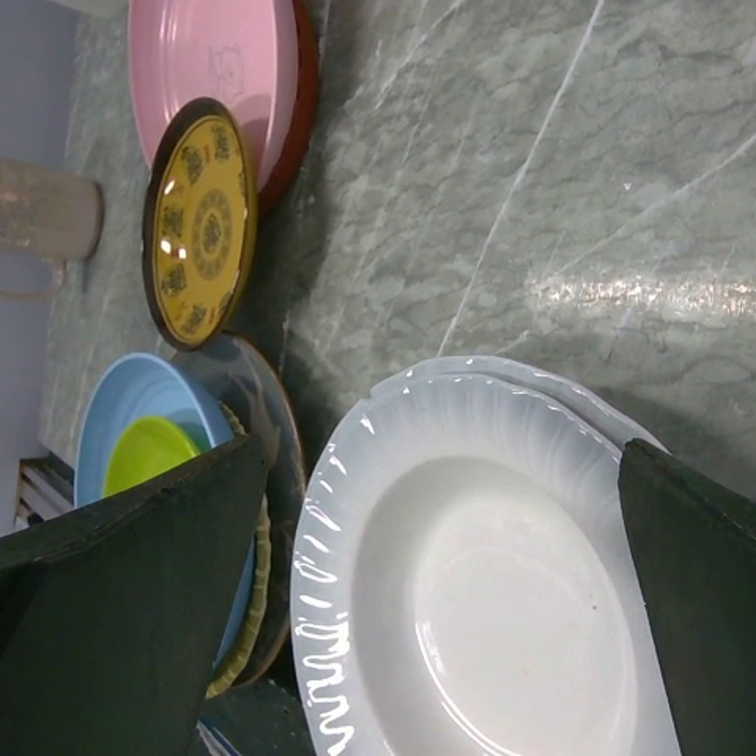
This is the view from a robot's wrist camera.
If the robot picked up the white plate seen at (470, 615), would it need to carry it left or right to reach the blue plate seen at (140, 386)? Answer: left
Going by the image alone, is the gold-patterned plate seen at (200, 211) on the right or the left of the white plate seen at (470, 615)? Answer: left
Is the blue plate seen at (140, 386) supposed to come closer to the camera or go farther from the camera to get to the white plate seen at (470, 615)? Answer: closer
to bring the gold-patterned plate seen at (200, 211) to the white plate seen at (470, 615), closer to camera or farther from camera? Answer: closer
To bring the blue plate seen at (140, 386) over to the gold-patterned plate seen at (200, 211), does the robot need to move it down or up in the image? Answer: up
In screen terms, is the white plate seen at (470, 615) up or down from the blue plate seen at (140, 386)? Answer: down
